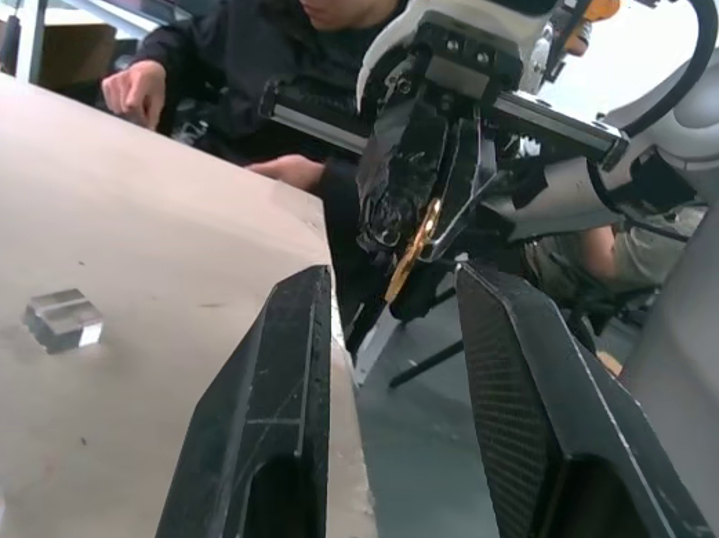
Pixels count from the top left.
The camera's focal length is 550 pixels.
Please tell me whether point [269, 26] or point [20, 426] is farther from the camera.
[A] point [269, 26]
[B] point [20, 426]
A

I'd like the distance from the camera to the person near [304, 43].
[A] 0.200 metres
[B] 0.877 metres
[C] 0.536 metres
[D] 0.328 metres
B

If I'm looking through this camera, how far away is point [560, 127]?
[A] 0.062 metres
[B] 0.110 metres
[C] 0.195 metres
[D] 0.344 metres
C

Can you tell how far point [457, 66] is from the camera?
[A] 0.178 metres
[B] 0.086 metres
A

If you stretched a string from the person near [304, 43] straight to point [20, 426], how long would it be?
[A] 7.572 metres
[B] 0.778 metres
[C] 3.547 metres
[D] 1.662 metres
B

Tell me how far it is between point [486, 301] and point [560, 127].
[A] 0.135 metres
[B] 0.260 metres
[C] 0.501 metres
A

From this vantage point, how far off is point [486, 301]?
[A] 0.040 metres
[B] 0.083 metres
[C] 0.371 metres
[D] 0.176 metres
B

Looking at this photo, what's the depth of point [86, 531]?
[A] 0.315 metres
[B] 0.208 metres
B

